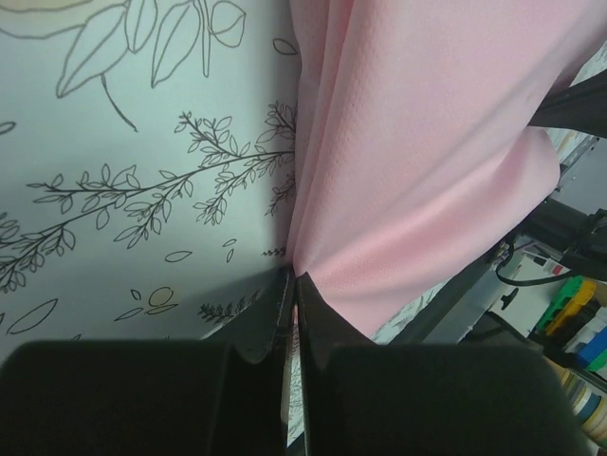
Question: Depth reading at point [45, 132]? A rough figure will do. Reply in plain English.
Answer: Depth: 7 cm.

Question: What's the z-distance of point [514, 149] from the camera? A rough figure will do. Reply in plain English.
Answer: Point [514, 149] sits about 27 cm away.

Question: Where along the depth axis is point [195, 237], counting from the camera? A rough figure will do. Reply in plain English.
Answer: It's about 11 cm away.

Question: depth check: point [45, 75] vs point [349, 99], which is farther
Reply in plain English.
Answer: Point [349, 99], by depth.

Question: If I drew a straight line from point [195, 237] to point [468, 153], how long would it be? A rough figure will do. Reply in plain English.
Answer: I get 16 cm.

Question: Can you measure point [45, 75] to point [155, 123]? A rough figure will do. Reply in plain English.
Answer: Straight line: 2 cm.

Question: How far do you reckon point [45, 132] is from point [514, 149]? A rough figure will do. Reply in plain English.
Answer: Around 29 cm.

